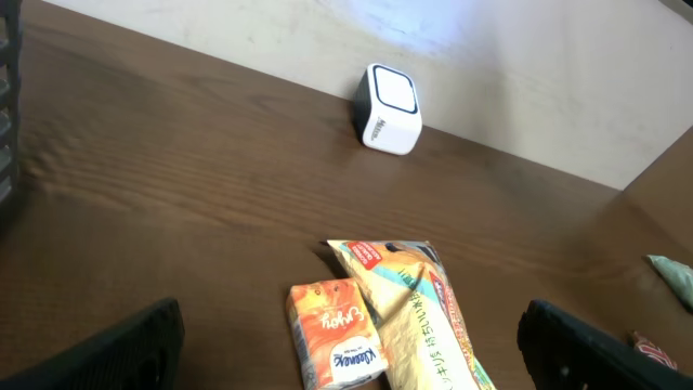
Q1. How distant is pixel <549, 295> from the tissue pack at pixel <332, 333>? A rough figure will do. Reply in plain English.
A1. Estimated: 13 in.

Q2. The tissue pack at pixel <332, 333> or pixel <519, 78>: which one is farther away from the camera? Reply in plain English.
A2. Pixel <519, 78> is further.

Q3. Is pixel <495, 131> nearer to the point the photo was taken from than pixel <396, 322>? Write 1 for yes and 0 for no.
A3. 0

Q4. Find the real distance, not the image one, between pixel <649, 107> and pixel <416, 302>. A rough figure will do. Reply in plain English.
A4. They're about 32 in apart.

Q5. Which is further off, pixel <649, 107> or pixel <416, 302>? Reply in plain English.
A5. Pixel <649, 107> is the more distant one.

